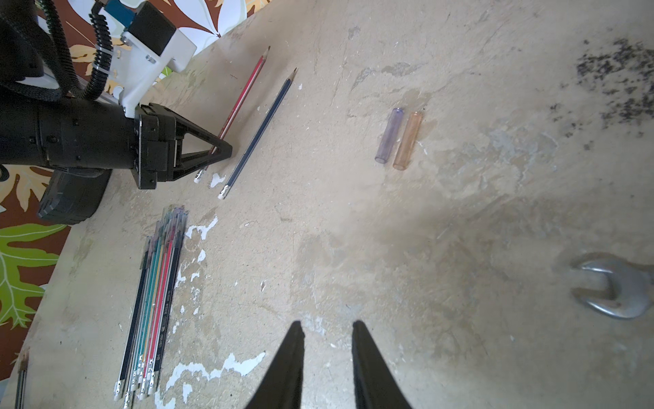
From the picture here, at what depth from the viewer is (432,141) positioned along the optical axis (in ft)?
0.608

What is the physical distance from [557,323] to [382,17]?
0.961 feet

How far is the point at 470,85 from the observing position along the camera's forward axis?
0.184 metres

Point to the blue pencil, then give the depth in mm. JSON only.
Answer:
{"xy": [261, 127], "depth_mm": 297}

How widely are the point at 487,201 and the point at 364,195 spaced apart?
0.290ft

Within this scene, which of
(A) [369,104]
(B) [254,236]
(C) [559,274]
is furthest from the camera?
(B) [254,236]

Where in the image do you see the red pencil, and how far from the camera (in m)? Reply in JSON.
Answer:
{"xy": [244, 95], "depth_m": 0.337}

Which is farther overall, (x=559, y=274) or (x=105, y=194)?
(x=105, y=194)

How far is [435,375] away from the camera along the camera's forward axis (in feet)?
0.458

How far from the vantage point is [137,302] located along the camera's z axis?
318 millimetres

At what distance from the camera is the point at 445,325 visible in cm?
14.4

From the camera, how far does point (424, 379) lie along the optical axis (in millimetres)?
141

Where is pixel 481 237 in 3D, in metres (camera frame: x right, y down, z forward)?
(0.101, 0.021, 0.149)

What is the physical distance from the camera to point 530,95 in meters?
0.161

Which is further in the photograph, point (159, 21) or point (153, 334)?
point (153, 334)

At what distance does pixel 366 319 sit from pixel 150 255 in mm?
331

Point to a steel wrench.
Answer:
(633, 288)

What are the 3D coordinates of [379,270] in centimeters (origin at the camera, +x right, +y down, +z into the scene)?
(4.1, 4.7, 17.5)

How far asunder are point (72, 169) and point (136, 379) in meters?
0.230

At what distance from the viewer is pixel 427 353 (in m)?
0.145
